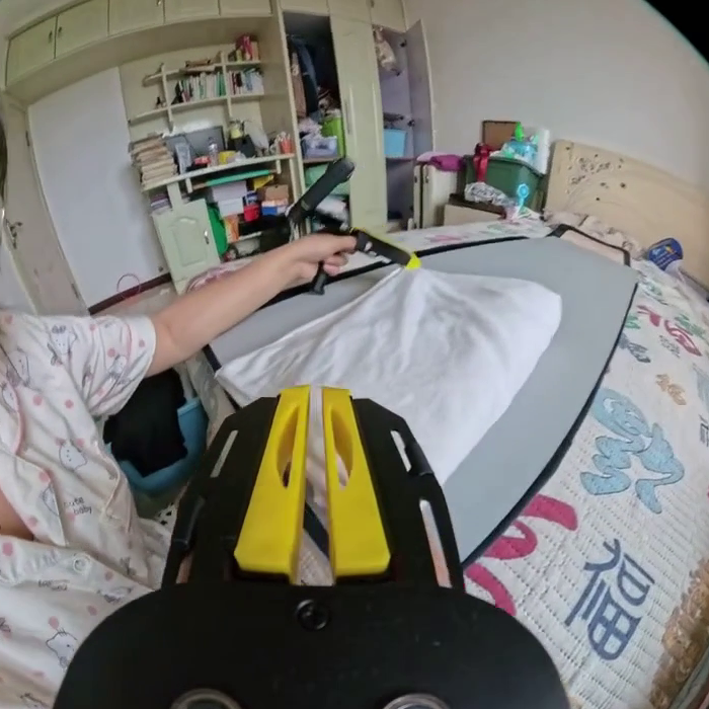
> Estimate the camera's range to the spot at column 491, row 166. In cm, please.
around 230.6 centimetres
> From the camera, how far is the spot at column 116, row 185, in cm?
around 227.0 centimetres
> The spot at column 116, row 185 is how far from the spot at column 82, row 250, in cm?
around 88.2 centimetres
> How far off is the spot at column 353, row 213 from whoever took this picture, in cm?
around 341.7 centimetres
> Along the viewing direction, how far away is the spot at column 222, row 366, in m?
around 0.420 metres
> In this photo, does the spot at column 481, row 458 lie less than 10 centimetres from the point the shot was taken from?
no
